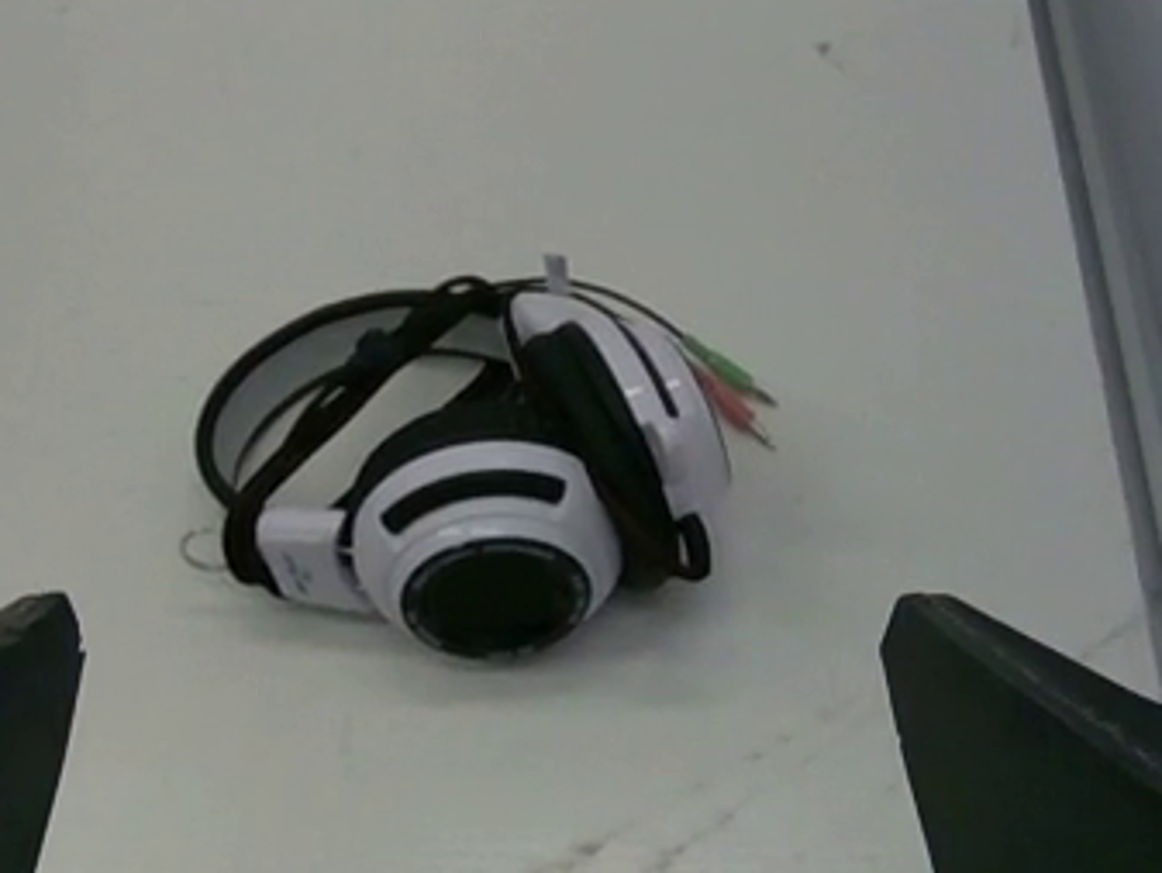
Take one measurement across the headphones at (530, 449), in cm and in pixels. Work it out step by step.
True span: about 18.1 cm
Edges: (223, 538), (703, 400)
Span in pixels = sqrt((703 - 223)^2 + (538 - 400)^2) = 499 px
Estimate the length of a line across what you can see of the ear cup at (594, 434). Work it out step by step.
True span: about 9.9 cm
Edges: (543, 331), (666, 578)
Span in pixels = sqrt((666 - 543)^2 + (578 - 331)^2) = 276 px
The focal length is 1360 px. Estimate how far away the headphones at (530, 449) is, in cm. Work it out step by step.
Distance from the camera = focal length * true span / span in pixels = 1360 * 18.1 / 499 = 49.3 cm
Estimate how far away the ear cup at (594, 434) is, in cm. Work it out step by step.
Distance from the camera = focal length * true span / span in pixels = 1360 * 9.9 / 276 = 48.8 cm
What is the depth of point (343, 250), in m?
0.644
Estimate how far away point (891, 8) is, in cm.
70.6
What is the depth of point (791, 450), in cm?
55.7
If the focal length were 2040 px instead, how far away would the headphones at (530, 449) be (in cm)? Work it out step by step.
Distance from the camera = focal length * true span / span in pixels = 2040 * 18.1 / 499 = 74.0 cm
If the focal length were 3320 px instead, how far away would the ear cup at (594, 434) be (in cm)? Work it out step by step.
Distance from the camera = focal length * true span / span in pixels = 3320 * 9.9 / 276 = 119.1 cm
